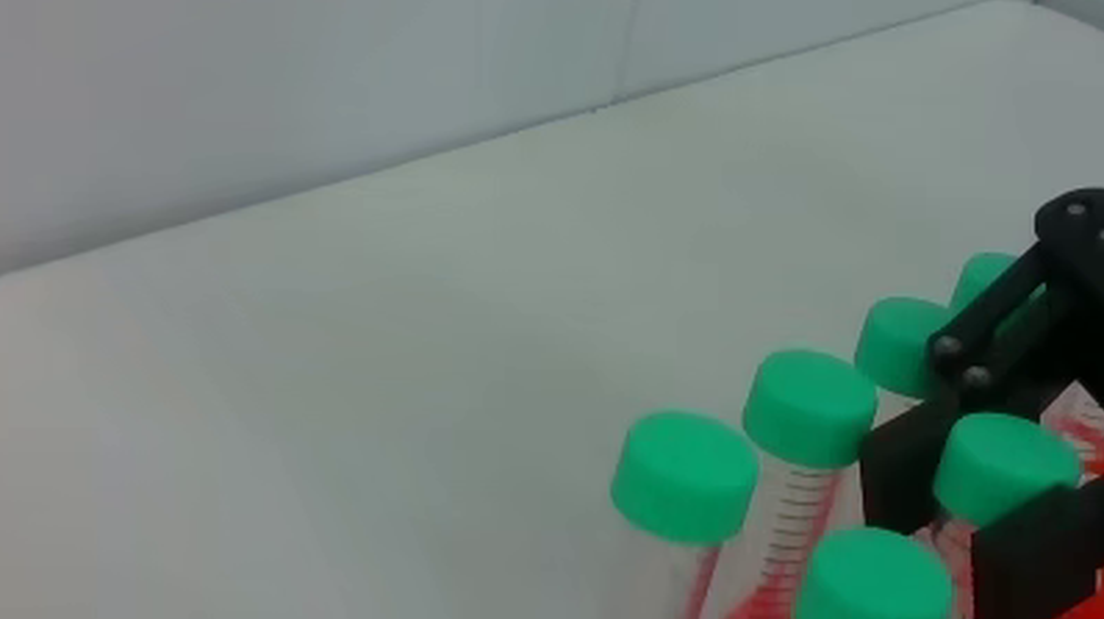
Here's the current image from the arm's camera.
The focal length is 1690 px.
Q: Is the cap at (1005, 464) small enough across to fit a 0.86 centimeters opening?
A: No
Q: What is the depth value of the cap at (1005, 464)? I need it in cm.
A: Approximately 25.5 centimeters
